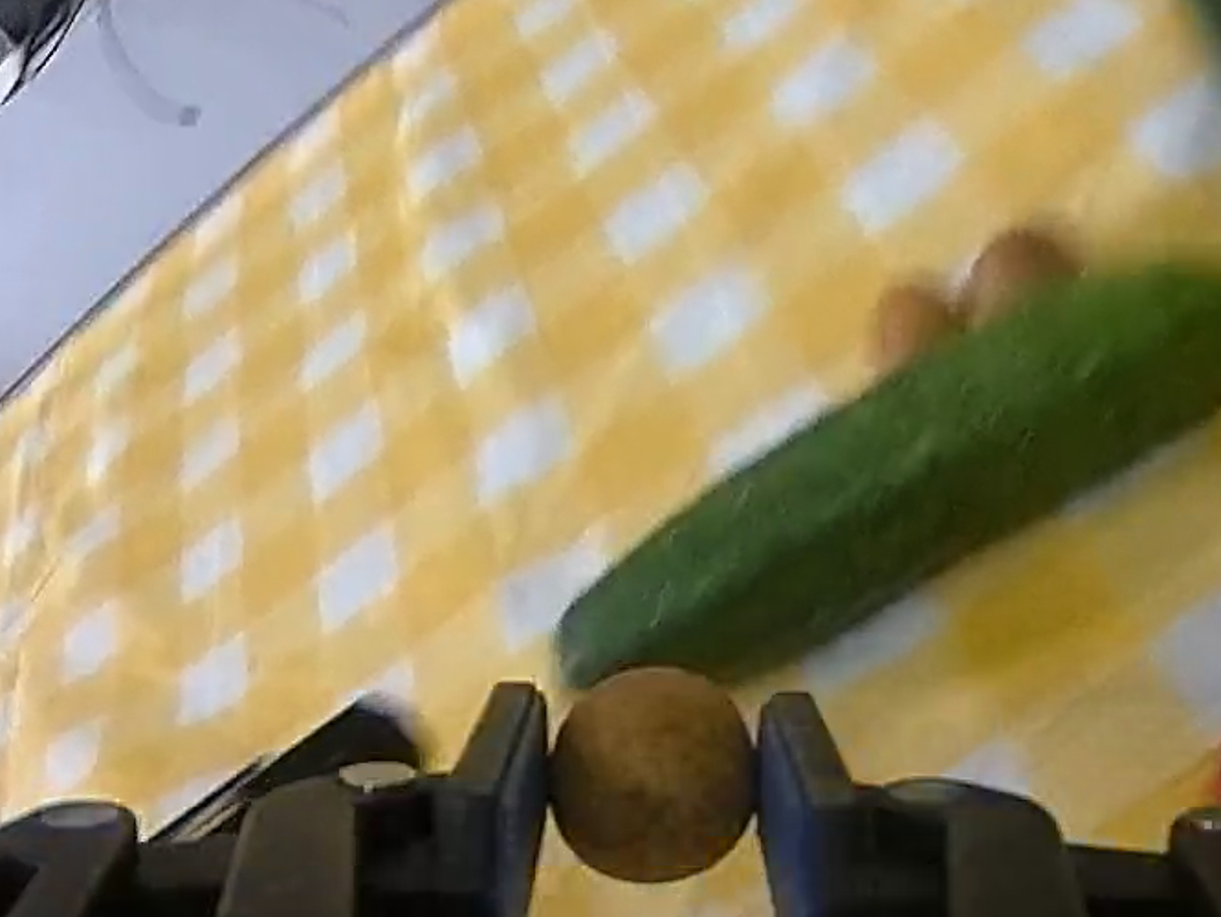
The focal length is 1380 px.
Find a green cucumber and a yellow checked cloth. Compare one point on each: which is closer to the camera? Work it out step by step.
Green cucumber: at (1027, 409), depth ≈ 24.0 cm
Yellow checked cloth: at (600, 235), depth ≈ 41.0 cm
Depths: 24.0 < 41.0
Answer: green cucumber
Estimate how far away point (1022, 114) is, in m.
0.330
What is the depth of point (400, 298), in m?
0.458
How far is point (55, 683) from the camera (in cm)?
44.8
